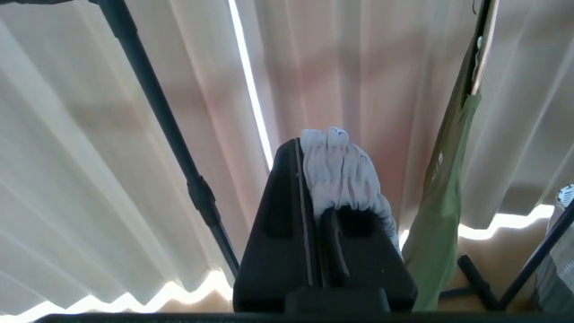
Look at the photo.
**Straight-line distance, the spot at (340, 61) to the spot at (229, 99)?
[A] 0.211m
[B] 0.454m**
[A]

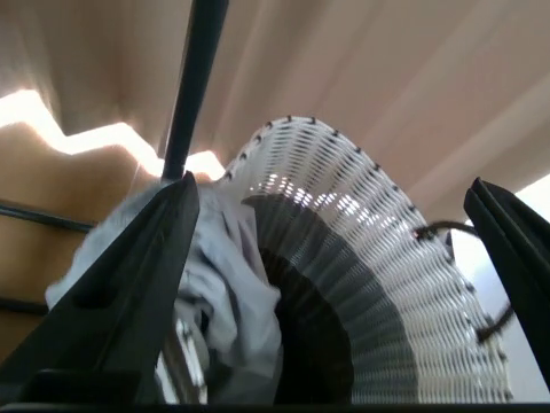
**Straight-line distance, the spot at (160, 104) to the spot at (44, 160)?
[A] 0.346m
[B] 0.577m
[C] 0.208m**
[C]

